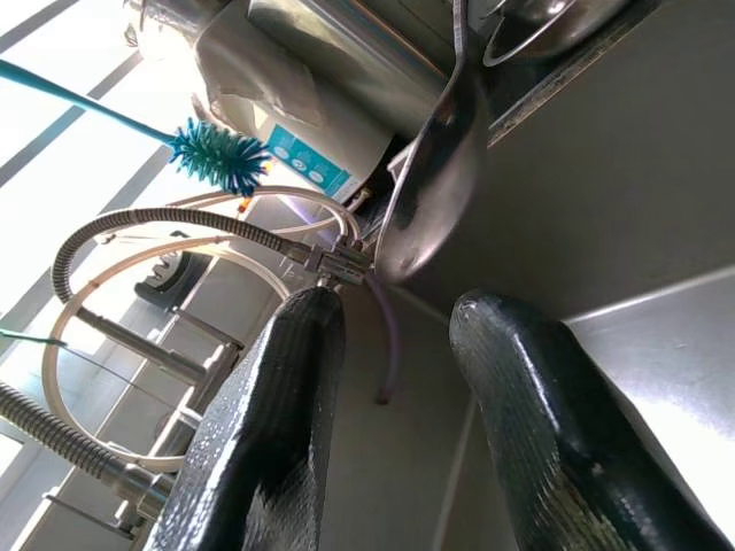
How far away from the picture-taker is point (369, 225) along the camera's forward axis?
53.2 cm

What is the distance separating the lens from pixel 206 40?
1.580 feet

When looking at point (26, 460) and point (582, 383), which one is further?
point (26, 460)

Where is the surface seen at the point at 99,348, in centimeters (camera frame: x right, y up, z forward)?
(-27.6, -7.4, 46.6)

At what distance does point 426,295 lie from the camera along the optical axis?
1.841ft

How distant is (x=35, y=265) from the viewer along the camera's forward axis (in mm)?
487

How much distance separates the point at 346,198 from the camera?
0.586 meters

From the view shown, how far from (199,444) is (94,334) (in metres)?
0.470

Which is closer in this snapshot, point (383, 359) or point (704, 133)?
point (704, 133)

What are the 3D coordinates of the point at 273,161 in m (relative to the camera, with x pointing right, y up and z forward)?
(-0.124, 0.148, 0.593)

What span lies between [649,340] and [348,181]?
0.360 m

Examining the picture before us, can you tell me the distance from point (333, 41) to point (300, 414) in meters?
0.464

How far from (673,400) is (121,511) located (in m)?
0.475

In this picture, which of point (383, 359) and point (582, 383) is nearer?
point (582, 383)

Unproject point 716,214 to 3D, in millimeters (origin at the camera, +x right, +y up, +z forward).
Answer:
(260, 47, 342)

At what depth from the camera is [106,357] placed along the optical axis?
0.467 metres

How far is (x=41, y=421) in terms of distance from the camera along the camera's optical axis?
0.257 m

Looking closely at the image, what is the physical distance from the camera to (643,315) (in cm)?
43.7

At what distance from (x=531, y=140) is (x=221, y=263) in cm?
37.1

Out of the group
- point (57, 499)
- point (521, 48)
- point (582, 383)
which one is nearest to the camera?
point (582, 383)

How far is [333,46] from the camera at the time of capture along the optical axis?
457 mm

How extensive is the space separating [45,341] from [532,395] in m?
0.459

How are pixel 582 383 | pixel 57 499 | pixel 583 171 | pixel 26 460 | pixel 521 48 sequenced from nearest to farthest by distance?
pixel 582 383 → pixel 521 48 → pixel 583 171 → pixel 57 499 → pixel 26 460
